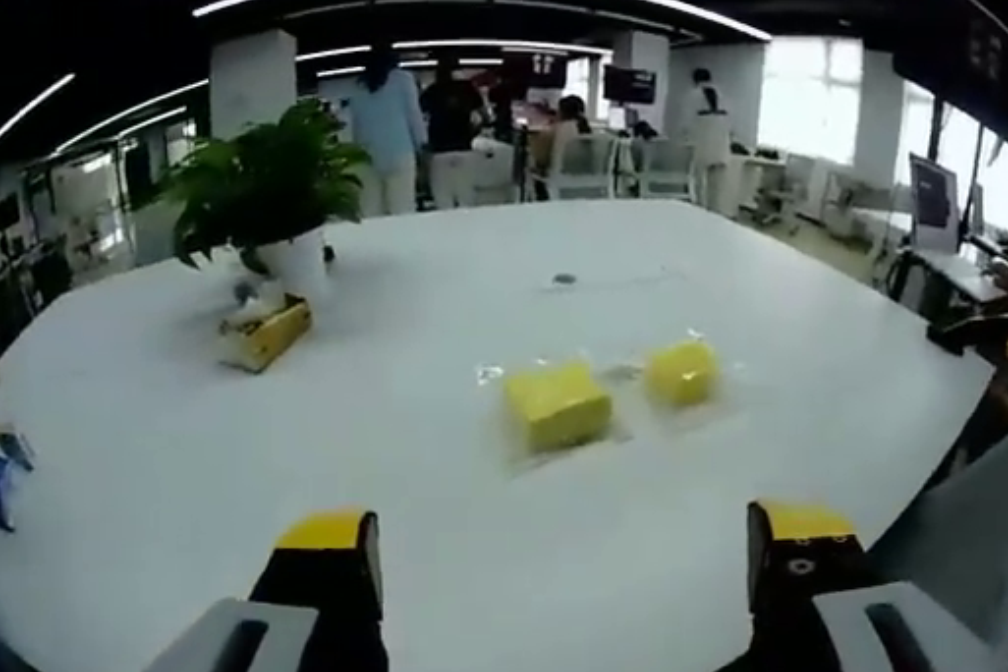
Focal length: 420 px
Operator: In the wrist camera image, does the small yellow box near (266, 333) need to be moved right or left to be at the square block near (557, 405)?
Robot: right
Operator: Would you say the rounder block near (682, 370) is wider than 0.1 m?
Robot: No.
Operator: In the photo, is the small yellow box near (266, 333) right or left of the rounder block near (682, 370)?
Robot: left
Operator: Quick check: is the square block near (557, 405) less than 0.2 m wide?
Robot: Yes.
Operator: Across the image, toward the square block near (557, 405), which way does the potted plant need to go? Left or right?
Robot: right
